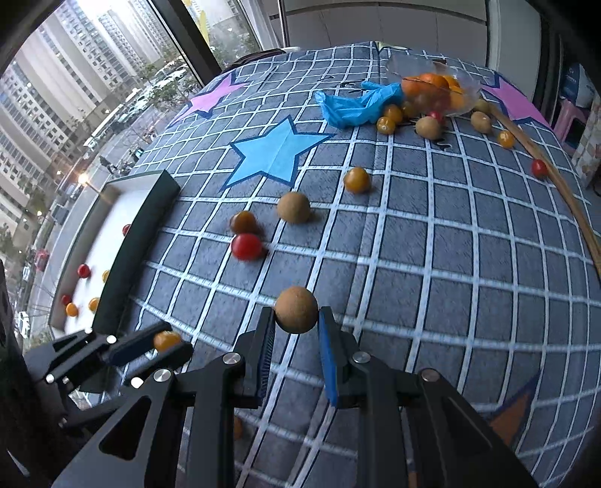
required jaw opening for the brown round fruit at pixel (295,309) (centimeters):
2
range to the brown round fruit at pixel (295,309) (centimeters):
11
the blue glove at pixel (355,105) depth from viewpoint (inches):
8
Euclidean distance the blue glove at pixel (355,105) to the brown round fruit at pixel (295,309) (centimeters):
23
